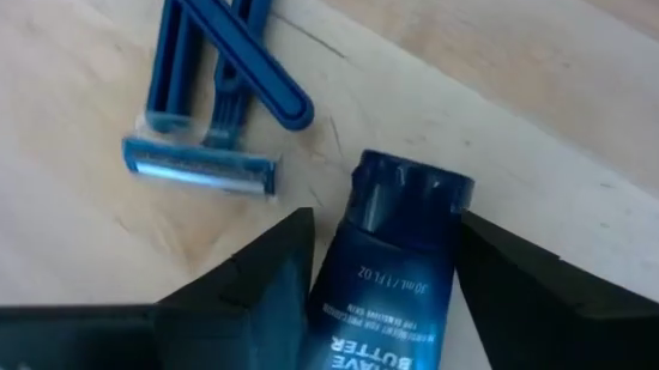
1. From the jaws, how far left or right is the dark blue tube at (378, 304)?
left by 0.4 centimetres
